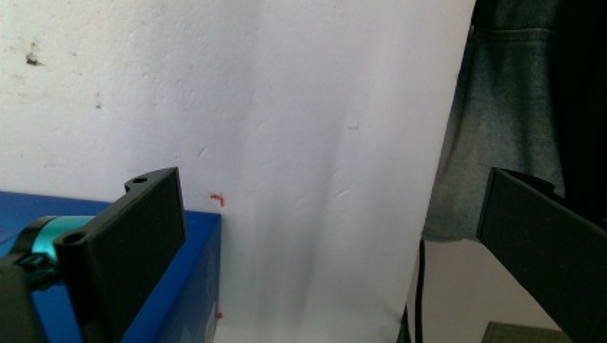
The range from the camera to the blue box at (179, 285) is 14.0 centimeters.
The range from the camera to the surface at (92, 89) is 18.7 centimeters.
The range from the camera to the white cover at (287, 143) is 20.1 centimeters.
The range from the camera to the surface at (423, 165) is 20.8 centimeters.
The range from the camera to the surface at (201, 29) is 18.1 centimeters.
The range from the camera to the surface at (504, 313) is 107.9 centimeters.
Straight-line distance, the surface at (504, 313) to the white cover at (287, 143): 124.4 centimeters.
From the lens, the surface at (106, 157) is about 19.9 centimeters away.
